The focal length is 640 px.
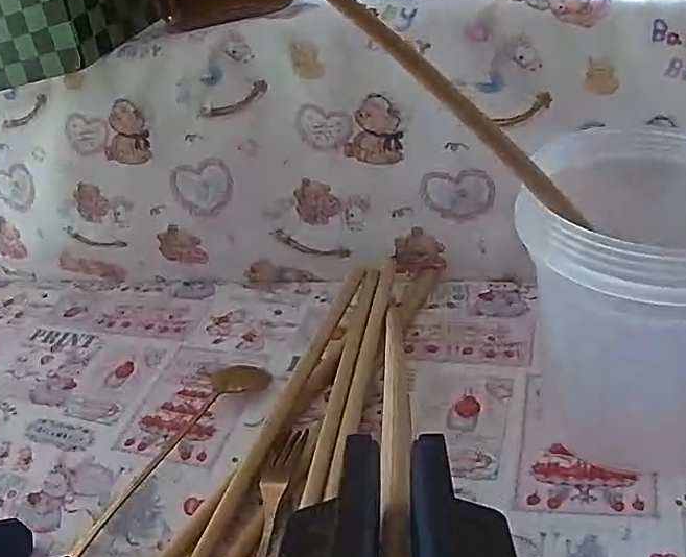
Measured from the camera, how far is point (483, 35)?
256 millimetres

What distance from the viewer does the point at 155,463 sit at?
0.26 metres

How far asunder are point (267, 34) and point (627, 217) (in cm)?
17.7

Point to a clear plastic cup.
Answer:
(648, 313)

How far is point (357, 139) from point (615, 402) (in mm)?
172

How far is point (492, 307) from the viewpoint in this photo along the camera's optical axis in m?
0.31

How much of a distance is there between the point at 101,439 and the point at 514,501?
185 mm

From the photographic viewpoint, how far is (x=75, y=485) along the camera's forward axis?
25.6cm

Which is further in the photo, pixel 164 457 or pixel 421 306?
pixel 421 306

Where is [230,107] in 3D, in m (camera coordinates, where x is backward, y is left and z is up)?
(-0.305, 0.056, 0.084)

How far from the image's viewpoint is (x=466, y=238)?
32.0 centimetres

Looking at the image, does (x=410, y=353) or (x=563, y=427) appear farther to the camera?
(x=410, y=353)

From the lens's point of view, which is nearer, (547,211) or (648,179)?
(547,211)

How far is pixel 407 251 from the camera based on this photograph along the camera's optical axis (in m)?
0.33

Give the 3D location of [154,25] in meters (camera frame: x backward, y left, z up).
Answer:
(-0.328, 0.107, 0.141)

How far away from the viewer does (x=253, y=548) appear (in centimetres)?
21.7

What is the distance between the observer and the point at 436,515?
0.09 m

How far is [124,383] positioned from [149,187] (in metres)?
0.11
